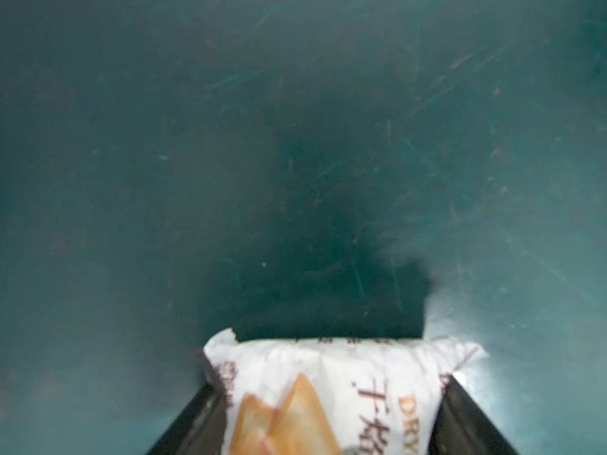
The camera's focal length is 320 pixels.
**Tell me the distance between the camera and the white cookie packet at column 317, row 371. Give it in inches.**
3.2

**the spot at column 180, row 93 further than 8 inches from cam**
Nope

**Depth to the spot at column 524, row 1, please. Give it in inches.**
3.1

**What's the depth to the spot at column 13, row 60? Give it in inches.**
3.3

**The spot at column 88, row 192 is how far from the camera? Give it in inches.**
3.5

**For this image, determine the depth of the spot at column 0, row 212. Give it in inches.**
3.6

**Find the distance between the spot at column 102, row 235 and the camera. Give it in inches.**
3.6

